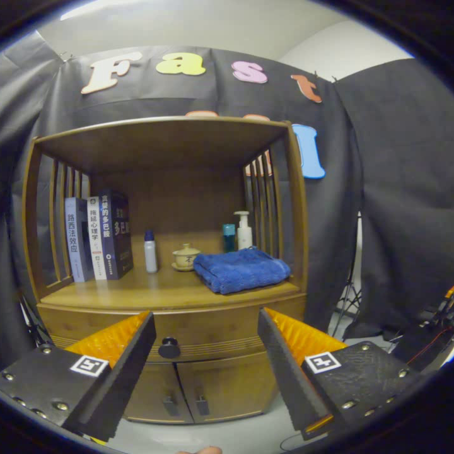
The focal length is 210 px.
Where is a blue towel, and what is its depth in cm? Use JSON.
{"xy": [232, 272], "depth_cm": 38.0}
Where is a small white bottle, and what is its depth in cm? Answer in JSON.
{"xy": [151, 268], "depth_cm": 56.9}
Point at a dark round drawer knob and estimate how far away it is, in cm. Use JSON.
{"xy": [168, 350], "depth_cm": 28.4}
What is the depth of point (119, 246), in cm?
53.4
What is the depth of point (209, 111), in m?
0.666
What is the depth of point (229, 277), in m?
0.367
